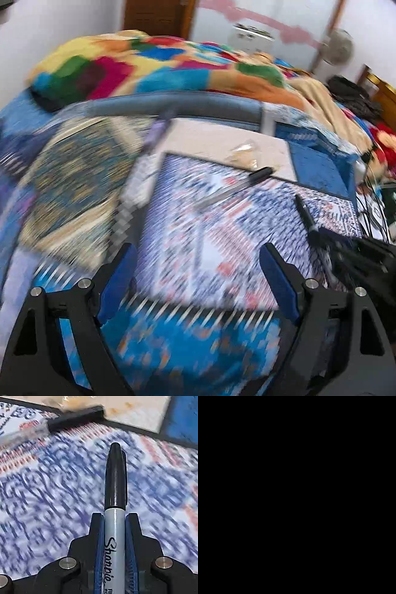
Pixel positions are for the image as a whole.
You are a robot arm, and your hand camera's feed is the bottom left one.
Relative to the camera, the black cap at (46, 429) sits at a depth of one hundred sixty-nine millimetres.
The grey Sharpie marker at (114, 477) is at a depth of one hundred thirty millimetres.
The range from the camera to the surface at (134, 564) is eighty-three millimetres.
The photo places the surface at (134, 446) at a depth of one hundred fifty-three millimetres.
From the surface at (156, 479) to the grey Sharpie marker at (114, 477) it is twenty-nine millimetres.
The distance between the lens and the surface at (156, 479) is one hundred forty millimetres.
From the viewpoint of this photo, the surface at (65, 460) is one hundred fifty-four millimetres away.
